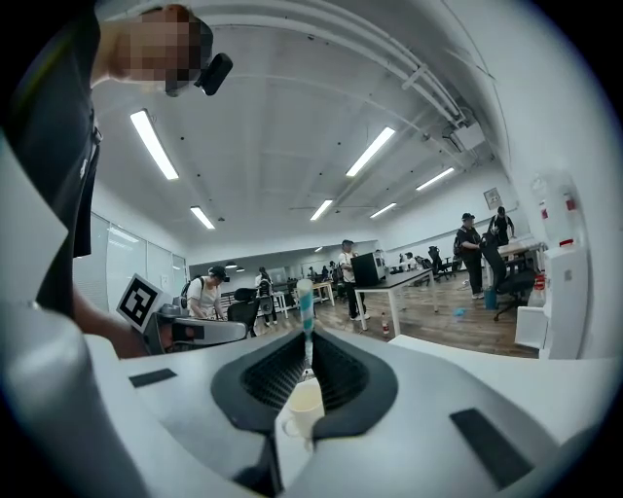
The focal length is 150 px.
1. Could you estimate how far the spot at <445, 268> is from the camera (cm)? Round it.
It's about 357cm away.
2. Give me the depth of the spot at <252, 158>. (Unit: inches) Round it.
It's roughly 102in from the lens.
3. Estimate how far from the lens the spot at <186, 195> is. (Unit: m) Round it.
It's about 2.82m away.
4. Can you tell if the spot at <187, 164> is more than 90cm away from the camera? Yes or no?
Yes.
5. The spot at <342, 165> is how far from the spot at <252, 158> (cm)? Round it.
Best guess: 209cm.
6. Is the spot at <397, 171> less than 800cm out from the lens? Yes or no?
Yes.
